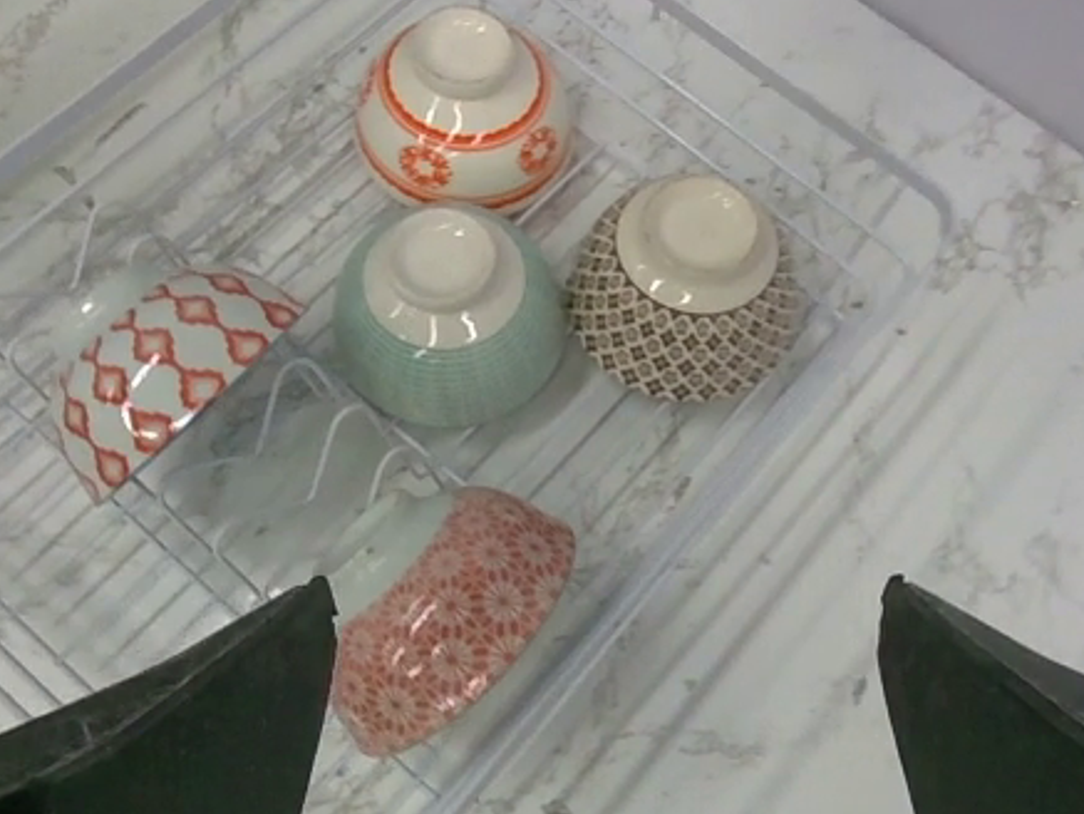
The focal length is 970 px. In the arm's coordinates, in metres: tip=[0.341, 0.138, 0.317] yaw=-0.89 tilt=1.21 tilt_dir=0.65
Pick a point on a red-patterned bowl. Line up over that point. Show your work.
Red-patterned bowl: at (452, 581)
Where the gripper would land: (556, 754)
Error right in the image ≈ -0.039 m
Error up in the image ≈ 0.048 m
Image right, in the arm's axes = (cos(yaw), sin(yaw)) = (cos(-0.89), sin(-0.89)) = (0.629, -0.777)
Image up, in the arm's axes = (-sin(yaw), cos(yaw)) = (0.777, 0.629)
Move = error right * image right + error up * image up = -0.039 * (0.629, -0.777) + 0.048 * (0.777, 0.629) = (0.013, 0.060) m
Goal = tip + move = (0.341, 0.138) + (0.013, 0.060) = (0.354, 0.198) m
Distance to move = sqrt(0.013^2 + 0.060^2) = 0.061 m
Lined up already (within 0.02 m)? 0.061 >= 0.02, so no
